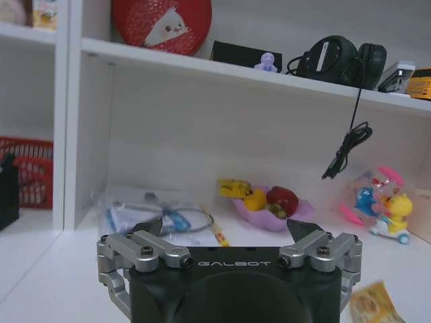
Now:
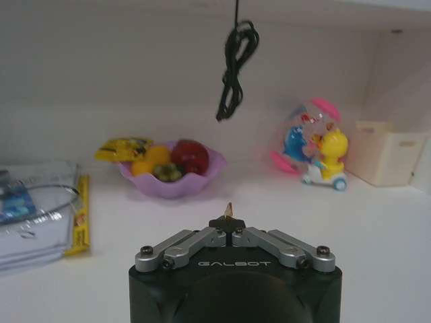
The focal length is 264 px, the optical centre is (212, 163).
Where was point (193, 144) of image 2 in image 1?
[287, 191]
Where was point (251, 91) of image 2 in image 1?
[329, 155]
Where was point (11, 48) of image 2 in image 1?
[170, 108]
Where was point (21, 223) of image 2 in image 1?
[185, 233]
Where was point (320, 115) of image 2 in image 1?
[387, 181]
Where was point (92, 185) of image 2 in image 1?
[211, 213]
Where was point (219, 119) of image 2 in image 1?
[324, 177]
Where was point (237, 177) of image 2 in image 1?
[316, 222]
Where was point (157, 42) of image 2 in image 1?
[267, 113]
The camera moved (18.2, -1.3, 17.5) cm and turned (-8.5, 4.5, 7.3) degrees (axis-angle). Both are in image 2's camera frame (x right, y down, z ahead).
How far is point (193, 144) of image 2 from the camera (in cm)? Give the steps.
Match in image 1: (287, 191)
Lens distortion: small
Without the rotation = (287, 191) rotated by (8.5, -4.5, -7.3) degrees = (265, 143)
Shift in x = 265 - 193 = 72 px
Pixels from centre = 265 - 212 = 53 px
Depth = (focal length · move right - pixels from centre · move ahead) / shift = (264 · 18.2 - 53 · 17.5) / 72 = (4804.8 - 927.5) / 72 = 3877.3 / 72 = 53.9 cm
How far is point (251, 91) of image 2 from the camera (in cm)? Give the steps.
Match in image 1: (329, 155)
Lens distortion: small
Without the rotation = (329, 155) rotated by (8.5, -4.5, -7.3) degrees = (303, 103)
Shift in x = 303 - 251 = 52 px
Pixels from centre = 303 - 212 = 91 px
Depth = (focal length · move right - pixels from centre · move ahead) / shift = (264 · 18.2 - 91 · 17.5) / 52 = (4804.8 - 1592.5) / 52 = 3212.3 / 52 = 61.8 cm
